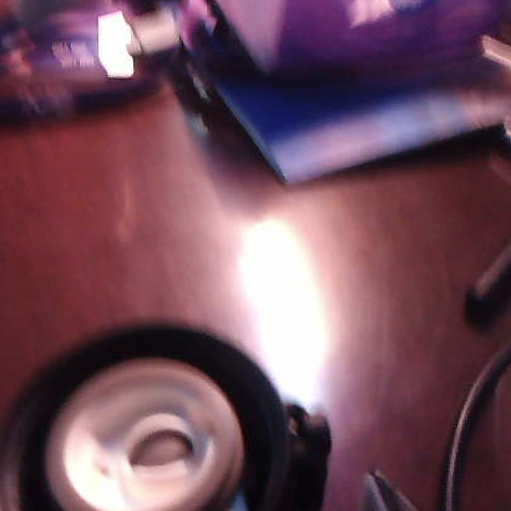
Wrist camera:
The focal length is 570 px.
Q: Find the gripper-frame vertical offset from the pointing axis to the purple bag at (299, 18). [m]
A: 0.039 m up.
Q: Which direction, left or right, aligns the end effector with the purple bag?
A: Right.
Q: Tool tip moves 0.1 m along its heading. Still short of the purple bag afterwards?
A: Yes.
